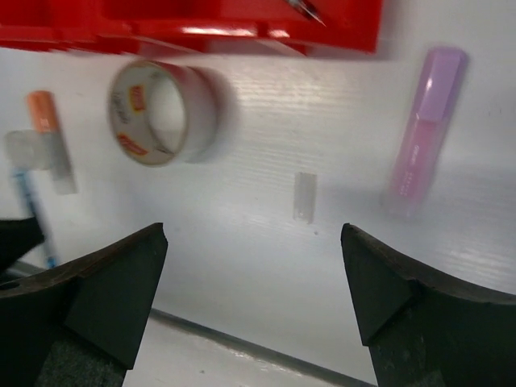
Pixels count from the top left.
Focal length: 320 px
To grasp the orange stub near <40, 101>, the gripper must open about 0.026 metres.
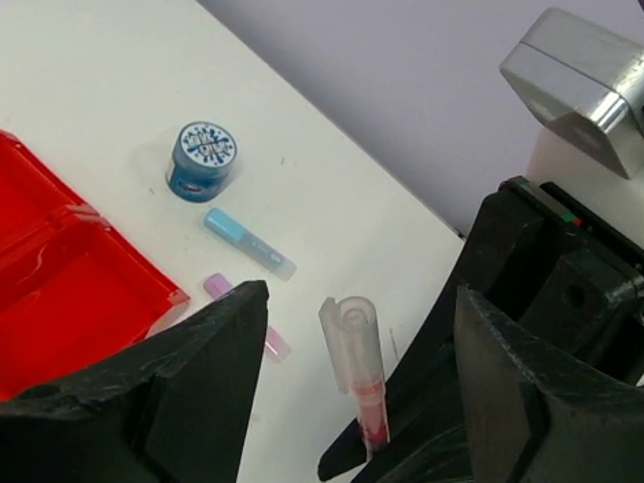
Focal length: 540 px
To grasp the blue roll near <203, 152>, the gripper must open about 0.064 metres.
